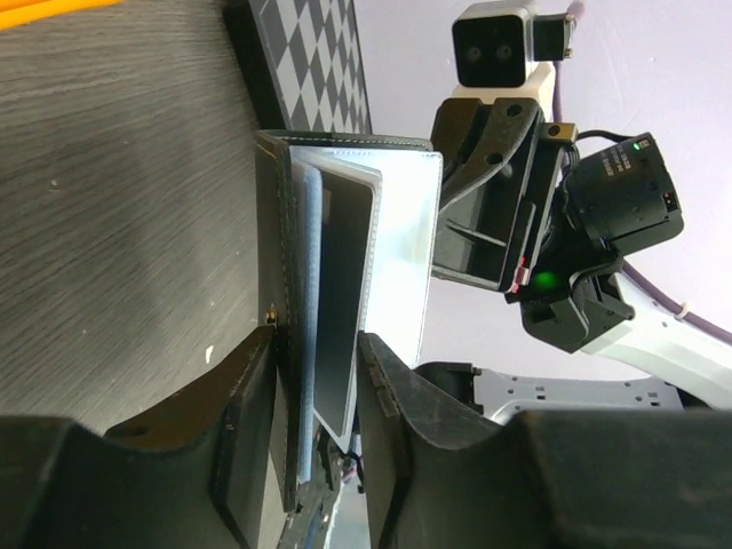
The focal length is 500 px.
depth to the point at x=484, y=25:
11 inches
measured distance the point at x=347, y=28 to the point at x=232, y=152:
12 inches
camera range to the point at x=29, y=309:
6 inches
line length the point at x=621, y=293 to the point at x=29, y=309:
15 inches
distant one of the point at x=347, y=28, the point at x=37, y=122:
The point at x=347, y=28
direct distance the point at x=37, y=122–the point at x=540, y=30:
10 inches
